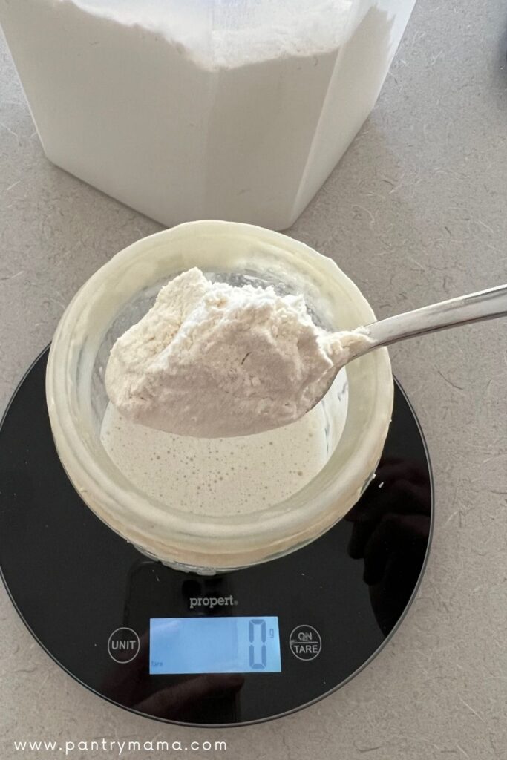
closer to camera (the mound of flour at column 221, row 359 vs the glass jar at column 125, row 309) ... The mound of flour
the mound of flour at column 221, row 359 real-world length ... 3.2 inches
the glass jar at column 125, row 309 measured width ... 4.5 inches
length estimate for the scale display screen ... 1.8 inches
